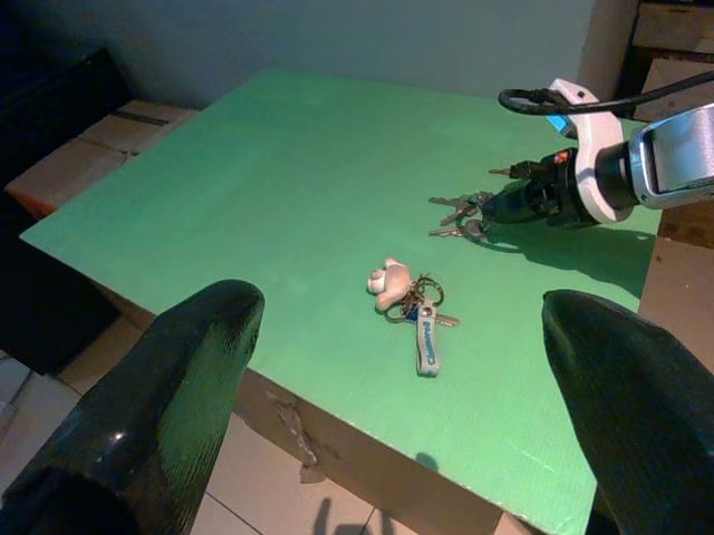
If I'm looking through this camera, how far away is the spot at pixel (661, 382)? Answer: 65 millimeters
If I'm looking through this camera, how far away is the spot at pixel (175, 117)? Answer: 869 millimeters
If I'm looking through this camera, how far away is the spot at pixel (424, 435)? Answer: 312 millimeters
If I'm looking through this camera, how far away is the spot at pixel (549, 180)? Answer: 346 millimeters
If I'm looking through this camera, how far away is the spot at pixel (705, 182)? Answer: 269 millimeters
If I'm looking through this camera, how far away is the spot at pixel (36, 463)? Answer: 54 millimeters
